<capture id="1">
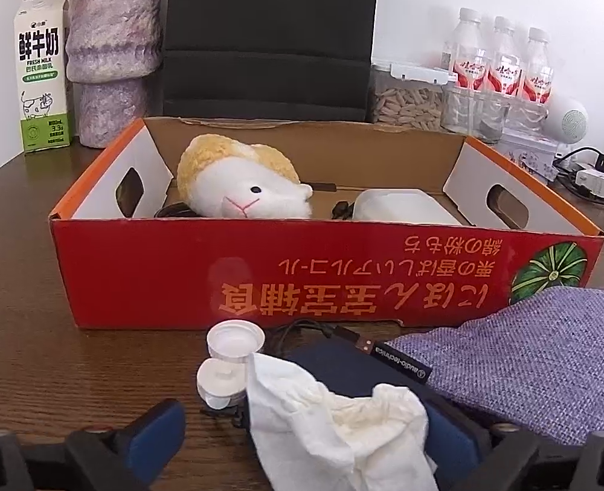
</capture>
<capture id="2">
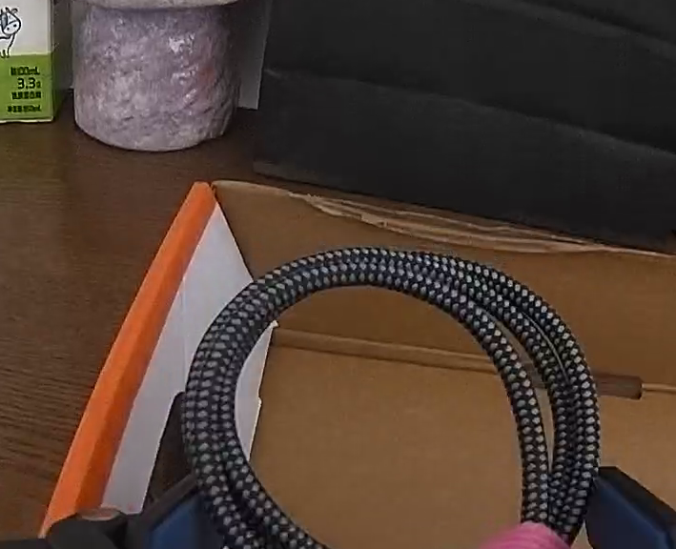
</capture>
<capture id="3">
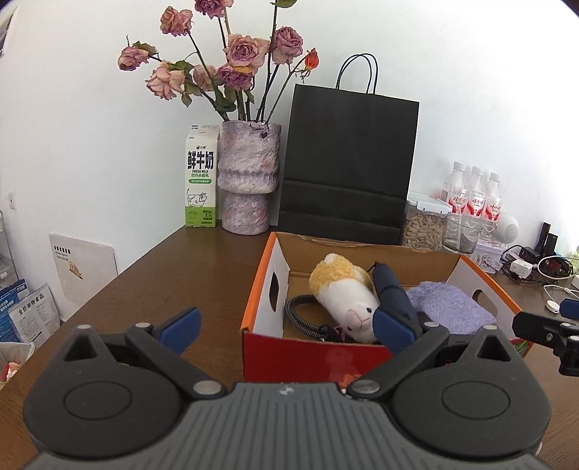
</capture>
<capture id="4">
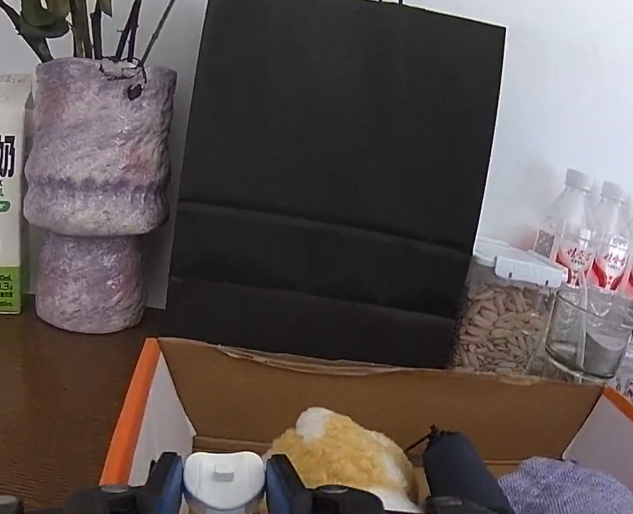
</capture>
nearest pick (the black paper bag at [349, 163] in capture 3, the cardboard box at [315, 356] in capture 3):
cardboard box
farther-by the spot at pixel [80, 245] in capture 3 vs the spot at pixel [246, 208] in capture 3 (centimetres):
23
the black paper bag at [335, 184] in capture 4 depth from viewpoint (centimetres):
43
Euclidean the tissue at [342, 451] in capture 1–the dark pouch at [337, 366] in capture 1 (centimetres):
8
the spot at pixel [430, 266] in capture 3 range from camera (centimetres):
41
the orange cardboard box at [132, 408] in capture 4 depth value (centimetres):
20
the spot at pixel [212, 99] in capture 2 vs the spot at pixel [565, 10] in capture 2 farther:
spot at pixel [212, 99] in capture 2
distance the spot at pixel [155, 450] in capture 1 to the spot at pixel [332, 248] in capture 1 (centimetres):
14
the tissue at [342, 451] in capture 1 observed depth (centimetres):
11
